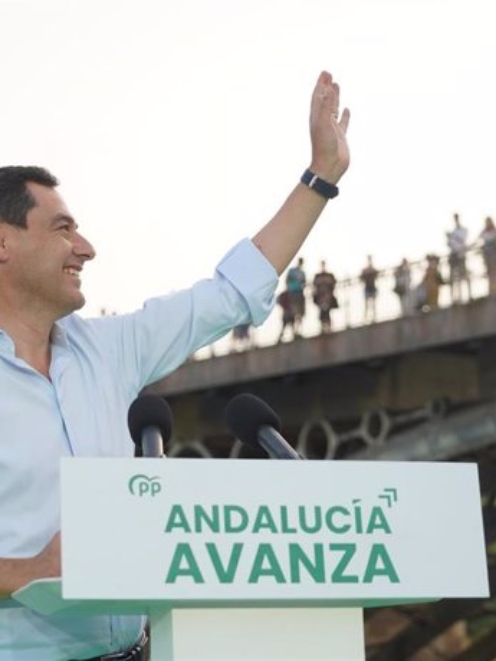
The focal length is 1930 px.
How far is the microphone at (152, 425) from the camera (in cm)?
471.9
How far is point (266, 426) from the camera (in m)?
4.64
